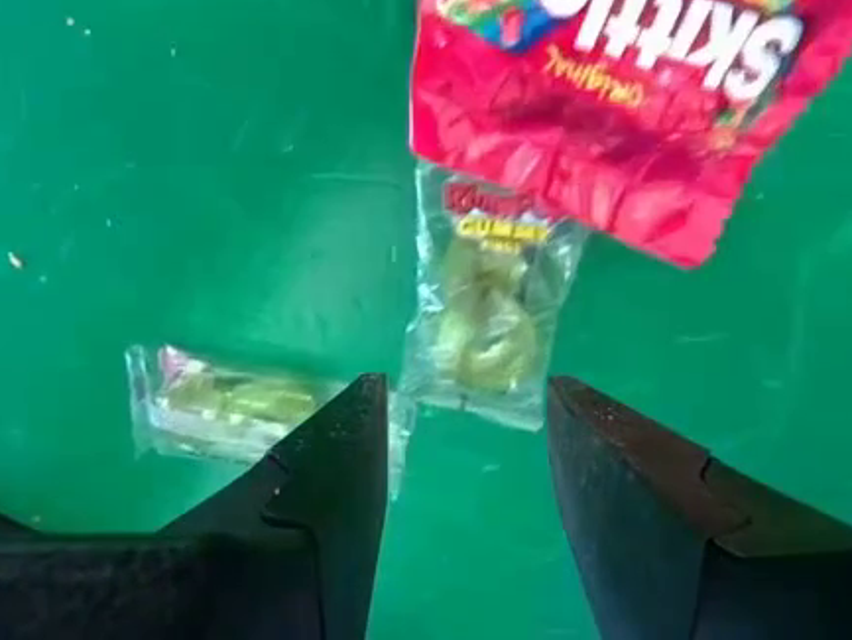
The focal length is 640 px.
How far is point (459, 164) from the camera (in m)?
0.121
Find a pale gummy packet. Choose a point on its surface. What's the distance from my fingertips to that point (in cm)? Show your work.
Where the fingertips would meet: at (470, 403), depth ≈ 11.0 cm
Pale gummy packet: at (479, 306), depth ≈ 14.8 cm
Forward = object depth - fingertip depth = 14.8 - 11.0 = 3.8 cm
Right of the fingertips ≈ 0.6 cm
Down from the fingertips ≈ -1.6 cm
Total distance = √(forward² + right² + down²) = √(3.8² + 0.6² + (-1.6)²) = 4.2 cm
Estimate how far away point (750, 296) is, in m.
0.146
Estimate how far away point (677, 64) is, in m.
0.110
